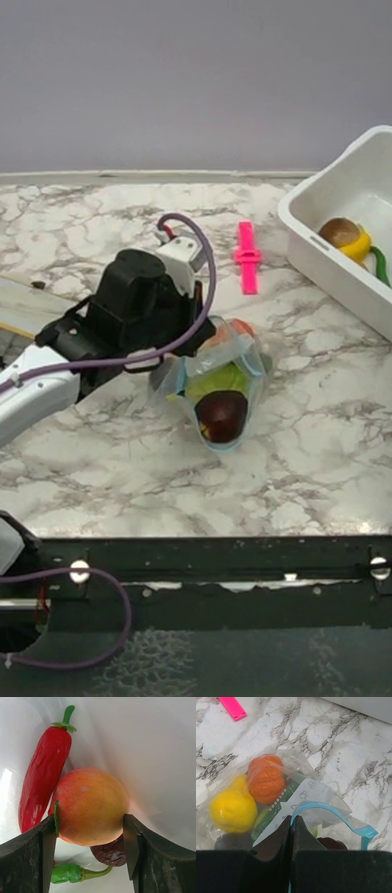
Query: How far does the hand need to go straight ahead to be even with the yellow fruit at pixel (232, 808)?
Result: 0.063 m
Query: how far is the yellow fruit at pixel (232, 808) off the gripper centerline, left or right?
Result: 0.087 m left
